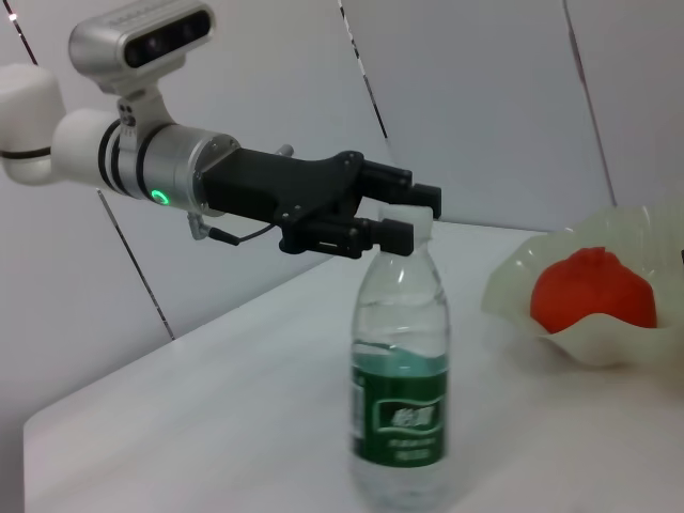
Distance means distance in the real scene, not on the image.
<question>How far off is the spot at (589, 115) from the spot at (350, 276)?</question>
<answer>Around 37.6 cm</answer>
<question>Checking: how far is the spot at (589, 115) from my camera right now?</question>
<answer>Around 61.2 cm</answer>
<question>Guess how far the spot at (350, 276) is from the lens.</question>
<answer>Around 87.0 cm</answer>
<question>What's the range from the camera to the spot at (601, 324)?</question>
<answer>Around 41.2 cm</answer>
<question>What distance is the spot at (416, 211) from the camera at?</question>
<answer>Around 36.4 cm</answer>
<question>I want to know how far the spot at (370, 235) is from the camera.</question>
<answer>Around 35.4 cm</answer>
<question>In terms of depth, which comes first from the camera: the spot at (263, 188) or the spot at (91, 105)?</question>
<answer>The spot at (263, 188)</answer>
